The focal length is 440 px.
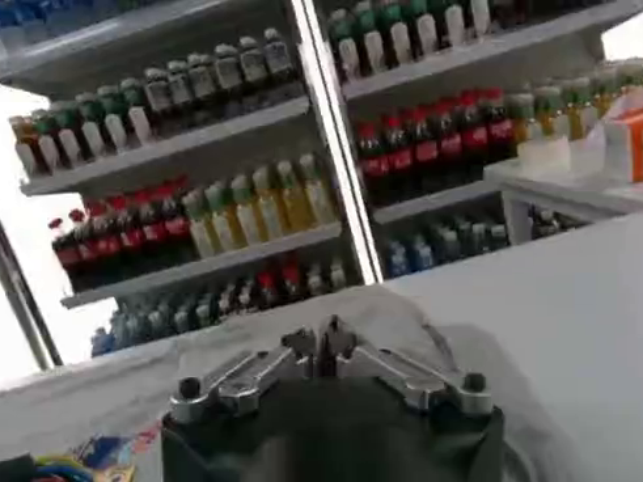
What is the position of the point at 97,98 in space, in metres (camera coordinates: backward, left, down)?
(-1.244, 0.654, -0.413)

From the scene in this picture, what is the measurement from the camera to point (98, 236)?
4.174 ft

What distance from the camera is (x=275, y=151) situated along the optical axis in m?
1.536

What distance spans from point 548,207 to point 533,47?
88.2 centimetres

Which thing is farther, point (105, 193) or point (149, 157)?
point (105, 193)

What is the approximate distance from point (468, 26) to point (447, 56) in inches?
4.67

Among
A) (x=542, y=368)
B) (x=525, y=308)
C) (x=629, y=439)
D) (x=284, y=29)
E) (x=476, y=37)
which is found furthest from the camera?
(x=284, y=29)

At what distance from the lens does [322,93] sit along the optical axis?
3.462 feet

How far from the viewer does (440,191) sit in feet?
3.953

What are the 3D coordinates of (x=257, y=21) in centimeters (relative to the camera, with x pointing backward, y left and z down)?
(-137.7, 20.5, -69.4)

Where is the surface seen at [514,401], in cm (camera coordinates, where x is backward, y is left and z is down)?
(-26.7, -11.8, 9.9)

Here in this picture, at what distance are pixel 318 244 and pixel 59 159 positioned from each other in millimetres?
829

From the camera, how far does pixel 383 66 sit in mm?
1214

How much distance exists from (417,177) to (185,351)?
0.941 metres

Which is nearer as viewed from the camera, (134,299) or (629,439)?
(629,439)

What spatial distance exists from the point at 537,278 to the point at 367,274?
0.770m

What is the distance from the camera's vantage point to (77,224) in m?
1.294

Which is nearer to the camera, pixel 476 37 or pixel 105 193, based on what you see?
pixel 476 37

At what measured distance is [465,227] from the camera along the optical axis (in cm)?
129.0

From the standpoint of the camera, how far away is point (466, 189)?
1.194 m

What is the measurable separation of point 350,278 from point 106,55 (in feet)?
3.266

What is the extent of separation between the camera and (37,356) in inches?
77.79

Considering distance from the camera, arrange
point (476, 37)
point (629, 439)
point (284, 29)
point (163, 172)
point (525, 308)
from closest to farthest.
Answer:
point (629, 439) < point (525, 308) < point (476, 37) < point (284, 29) < point (163, 172)
